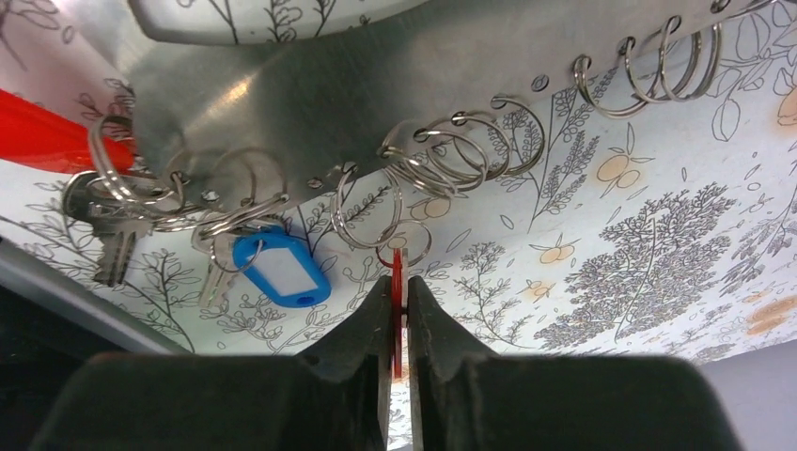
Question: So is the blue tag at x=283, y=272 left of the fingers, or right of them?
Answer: Left

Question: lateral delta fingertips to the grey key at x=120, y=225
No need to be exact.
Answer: Left 0.08 m

